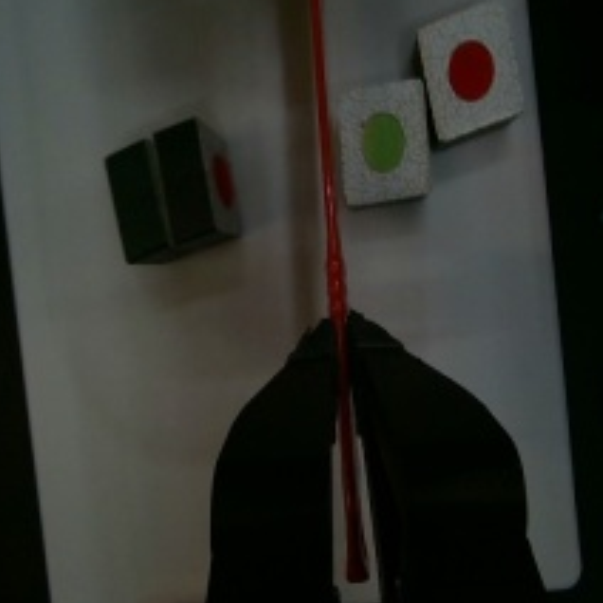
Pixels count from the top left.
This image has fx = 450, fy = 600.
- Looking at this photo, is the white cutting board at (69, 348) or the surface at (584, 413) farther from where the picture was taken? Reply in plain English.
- Of the two, the white cutting board at (69, 348) and the surface at (584, 413), the farther is the white cutting board at (69, 348).
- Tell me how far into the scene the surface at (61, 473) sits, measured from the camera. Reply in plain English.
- Along the camera's viewing axis, the surface at (61, 473) is 25.8cm out.
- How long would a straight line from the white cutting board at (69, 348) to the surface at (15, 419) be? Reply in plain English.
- In the real scene, the white cutting board at (69, 348) and the surface at (15, 419) are separated by 4.6cm, point to point.
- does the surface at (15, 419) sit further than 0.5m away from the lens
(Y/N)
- N
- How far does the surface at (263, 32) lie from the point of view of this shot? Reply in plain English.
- The surface at (263, 32) is at a depth of 23.2cm.
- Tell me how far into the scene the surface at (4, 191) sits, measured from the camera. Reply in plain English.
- The estimated depth of the surface at (4, 191) from the camera is 26.1cm.
